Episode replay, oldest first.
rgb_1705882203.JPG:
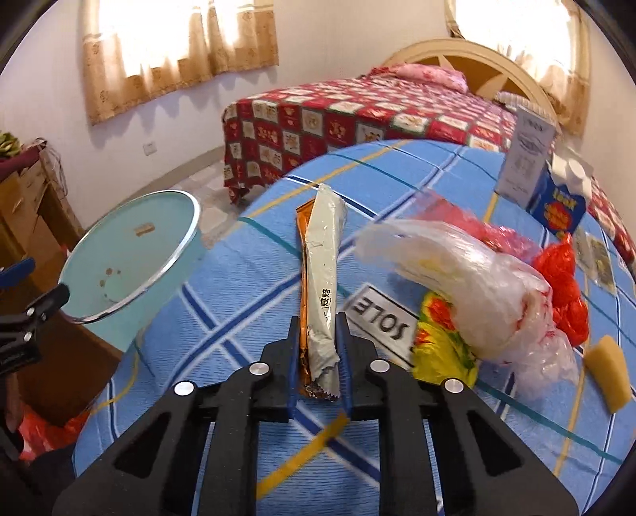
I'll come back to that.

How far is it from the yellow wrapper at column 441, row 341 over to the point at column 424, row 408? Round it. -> About 6cm apart.
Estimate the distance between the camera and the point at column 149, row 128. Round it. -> It's about 118cm away.
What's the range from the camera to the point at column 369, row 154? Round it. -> It's about 30cm away.
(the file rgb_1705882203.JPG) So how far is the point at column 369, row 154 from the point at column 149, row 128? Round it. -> My estimate is 165cm.
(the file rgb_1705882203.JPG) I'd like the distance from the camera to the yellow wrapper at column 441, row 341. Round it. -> About 11cm from the camera.
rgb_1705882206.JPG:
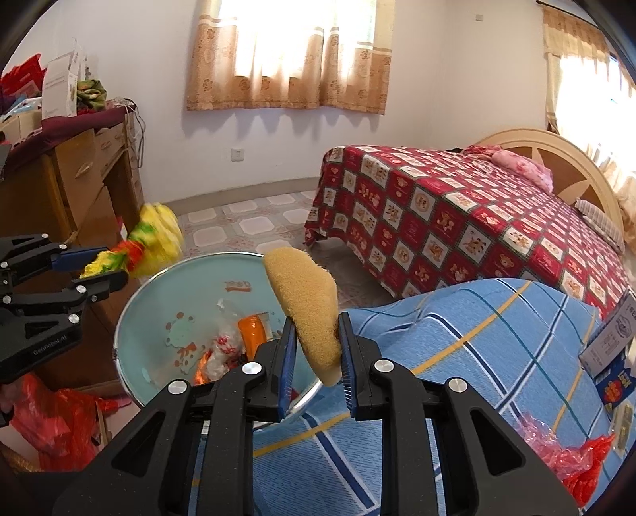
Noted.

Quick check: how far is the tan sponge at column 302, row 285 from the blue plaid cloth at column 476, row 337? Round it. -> About 20cm apart.
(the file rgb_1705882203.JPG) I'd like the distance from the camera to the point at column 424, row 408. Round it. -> It's 6cm away.
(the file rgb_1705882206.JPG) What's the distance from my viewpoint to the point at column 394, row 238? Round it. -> About 80cm from the camera.
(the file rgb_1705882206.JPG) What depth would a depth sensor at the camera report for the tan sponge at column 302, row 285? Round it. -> Depth: 13cm.
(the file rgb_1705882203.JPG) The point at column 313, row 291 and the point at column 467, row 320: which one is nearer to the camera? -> Closer: the point at column 467, row 320
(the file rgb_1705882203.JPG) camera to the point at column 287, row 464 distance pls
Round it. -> The depth is 8cm.
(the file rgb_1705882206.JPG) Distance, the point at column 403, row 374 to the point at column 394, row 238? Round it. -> The distance is about 78cm.
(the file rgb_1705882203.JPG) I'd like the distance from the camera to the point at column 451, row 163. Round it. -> Estimated at 29cm.
